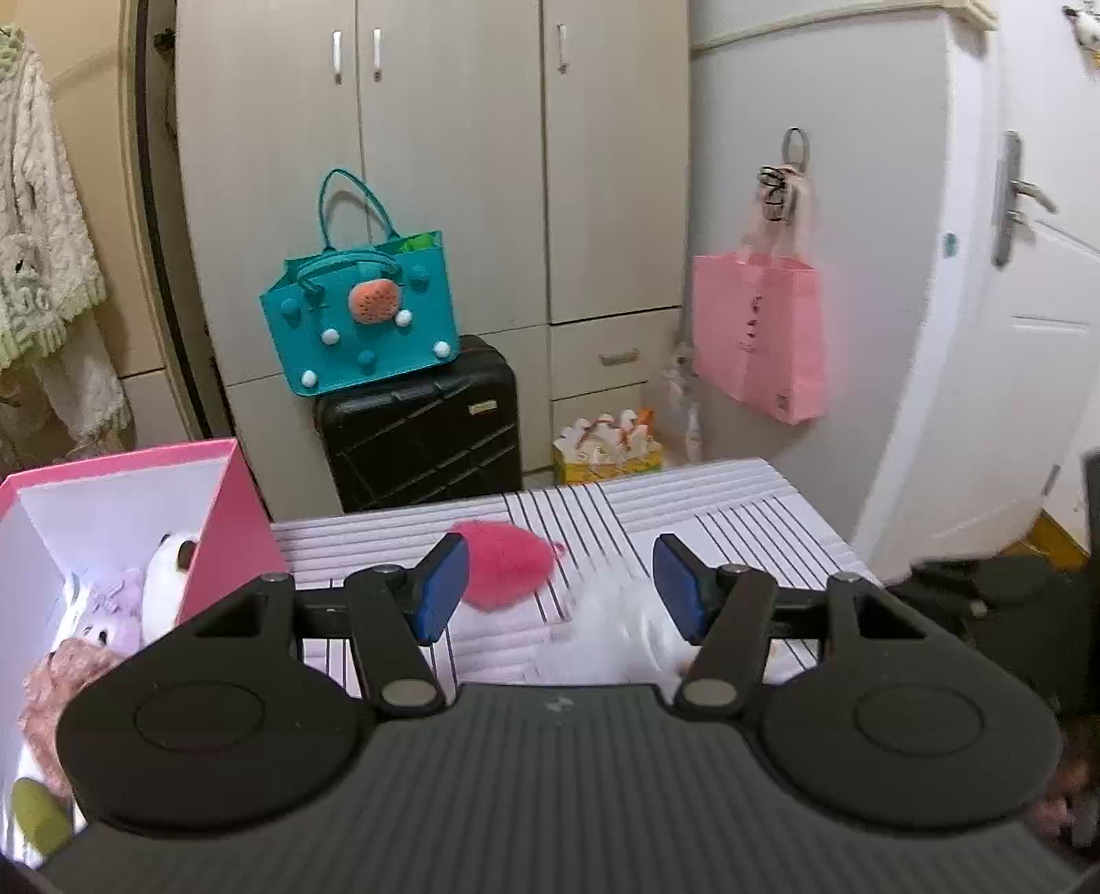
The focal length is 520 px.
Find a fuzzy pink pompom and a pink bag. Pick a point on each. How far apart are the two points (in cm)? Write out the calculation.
Fuzzy pink pompom: at (509, 560), depth ≈ 28.1 cm
Pink bag: at (757, 330), depth ≈ 84.8 cm
Gap across the image ≈ 45.1 cm
Depth gap = 84.8 − 28.1 = 56.7 cm
Straight-line distance = √(gap across the image² + depth gap²) = √(45.1² + 56.7²) = 72.4 cm
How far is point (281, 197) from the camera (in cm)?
76.1
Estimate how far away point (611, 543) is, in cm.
33.3
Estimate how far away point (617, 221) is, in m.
1.037
